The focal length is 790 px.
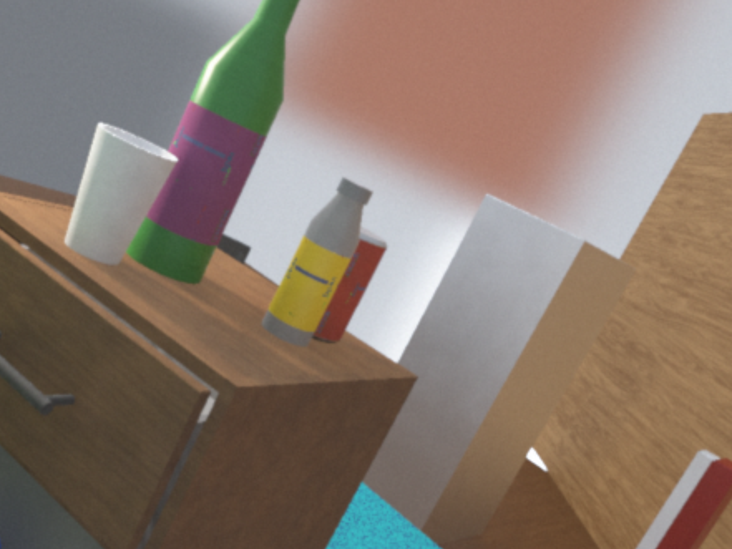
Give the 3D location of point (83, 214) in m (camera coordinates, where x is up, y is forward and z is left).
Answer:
(0.049, 0.631, 0.232)

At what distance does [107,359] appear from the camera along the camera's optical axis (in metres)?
0.561

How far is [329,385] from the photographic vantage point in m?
0.637

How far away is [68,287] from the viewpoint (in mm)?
588

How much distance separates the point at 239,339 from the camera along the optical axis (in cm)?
62.7

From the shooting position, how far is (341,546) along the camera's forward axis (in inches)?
42.74

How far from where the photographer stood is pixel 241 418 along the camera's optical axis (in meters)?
0.545

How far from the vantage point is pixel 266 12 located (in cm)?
68.6

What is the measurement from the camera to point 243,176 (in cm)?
70.7

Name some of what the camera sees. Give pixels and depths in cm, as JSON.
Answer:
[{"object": "bottle", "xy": [317, 266], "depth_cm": 67.6}]

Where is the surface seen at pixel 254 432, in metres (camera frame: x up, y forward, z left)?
(-0.116, 0.571, 0.083)
